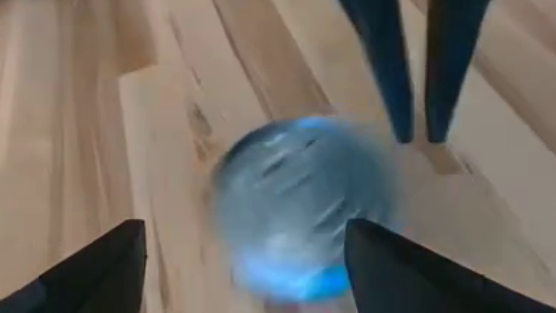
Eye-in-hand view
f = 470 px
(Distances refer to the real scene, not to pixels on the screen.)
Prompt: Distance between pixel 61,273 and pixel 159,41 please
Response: 31.7 centimeters

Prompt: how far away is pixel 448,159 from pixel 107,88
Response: 23.4 centimeters

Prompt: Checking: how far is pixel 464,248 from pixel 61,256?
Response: 20.9 centimeters

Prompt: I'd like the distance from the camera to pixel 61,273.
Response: 7.1 centimeters

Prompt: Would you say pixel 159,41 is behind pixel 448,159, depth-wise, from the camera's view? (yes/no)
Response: yes

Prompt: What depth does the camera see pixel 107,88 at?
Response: 33.5 centimeters

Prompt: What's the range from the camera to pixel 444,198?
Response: 24.9 centimeters

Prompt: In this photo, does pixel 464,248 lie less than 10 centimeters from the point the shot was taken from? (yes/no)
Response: no

